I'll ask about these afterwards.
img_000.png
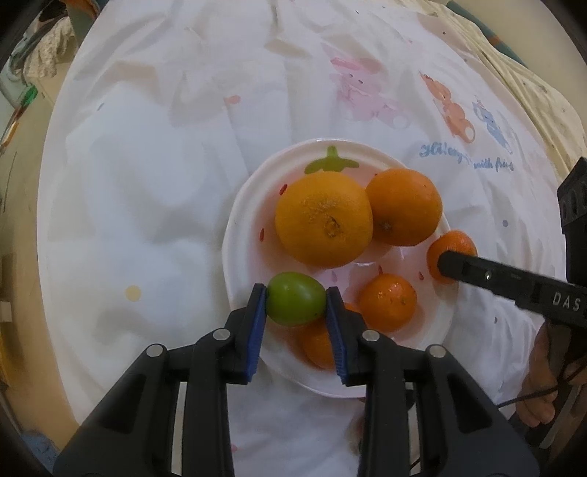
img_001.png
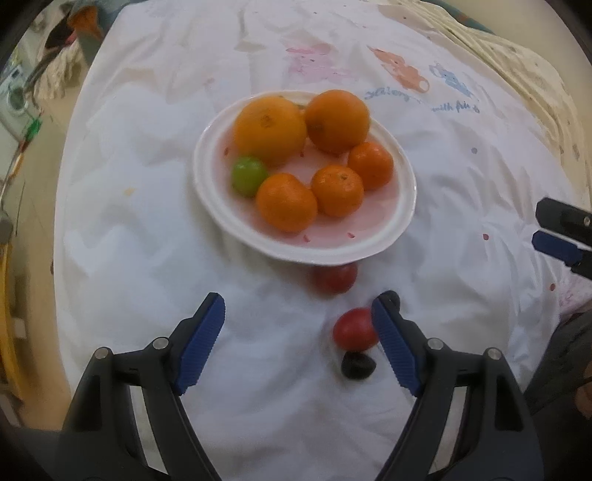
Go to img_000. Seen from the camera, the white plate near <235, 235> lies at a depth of 13.3 centimeters.
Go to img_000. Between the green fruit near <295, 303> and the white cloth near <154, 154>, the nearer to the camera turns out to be the green fruit.
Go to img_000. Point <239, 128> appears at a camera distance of 16.6 centimeters.
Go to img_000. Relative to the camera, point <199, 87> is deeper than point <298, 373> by 4.9 centimeters.
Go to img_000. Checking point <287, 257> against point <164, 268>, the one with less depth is point <164, 268>.
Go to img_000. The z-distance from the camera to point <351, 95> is 21.5 centimeters.
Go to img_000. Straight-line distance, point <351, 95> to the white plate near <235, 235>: 20.4 centimeters.
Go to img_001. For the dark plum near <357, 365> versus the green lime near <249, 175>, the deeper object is the green lime.
